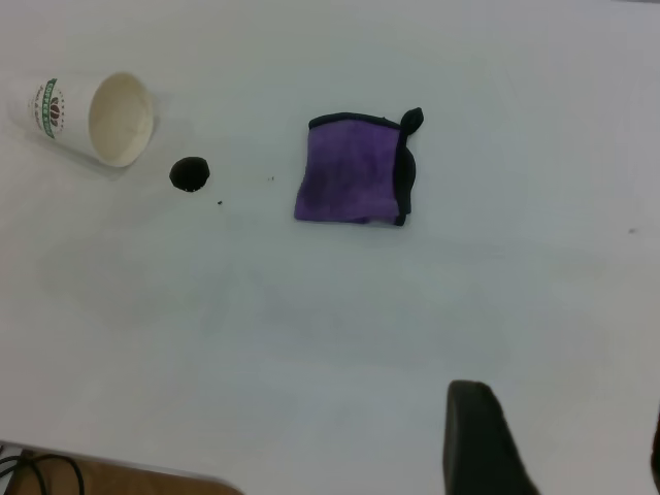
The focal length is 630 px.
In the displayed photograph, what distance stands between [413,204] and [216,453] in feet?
0.904

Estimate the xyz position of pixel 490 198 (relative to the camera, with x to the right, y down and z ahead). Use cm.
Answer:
(15.2, -5.0, 57.8)

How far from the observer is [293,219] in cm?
57.7

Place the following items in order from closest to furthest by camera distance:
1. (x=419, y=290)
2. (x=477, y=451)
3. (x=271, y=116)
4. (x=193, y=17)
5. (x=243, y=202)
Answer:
1. (x=477, y=451)
2. (x=419, y=290)
3. (x=243, y=202)
4. (x=271, y=116)
5. (x=193, y=17)

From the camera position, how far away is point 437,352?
504mm

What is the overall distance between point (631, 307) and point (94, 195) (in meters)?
0.488

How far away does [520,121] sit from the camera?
24.56 inches

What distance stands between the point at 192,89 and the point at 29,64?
192mm

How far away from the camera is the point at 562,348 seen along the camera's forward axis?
1.642 ft

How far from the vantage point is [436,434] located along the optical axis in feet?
1.543

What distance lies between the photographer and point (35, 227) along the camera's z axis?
1.925ft

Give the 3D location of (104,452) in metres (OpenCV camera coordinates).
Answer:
(-0.165, 0.150, 0.476)

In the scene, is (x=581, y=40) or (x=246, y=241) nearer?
(x=246, y=241)

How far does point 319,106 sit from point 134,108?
18.7 centimetres

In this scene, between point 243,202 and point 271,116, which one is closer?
point 243,202

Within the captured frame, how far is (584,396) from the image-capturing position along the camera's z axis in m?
0.480

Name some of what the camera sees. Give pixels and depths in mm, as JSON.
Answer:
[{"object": "rag", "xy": [351, 170], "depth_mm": 585}, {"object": "cup", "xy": [98, 118], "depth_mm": 594}, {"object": "stain", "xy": [191, 171], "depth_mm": 612}]

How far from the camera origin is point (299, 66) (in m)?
0.679
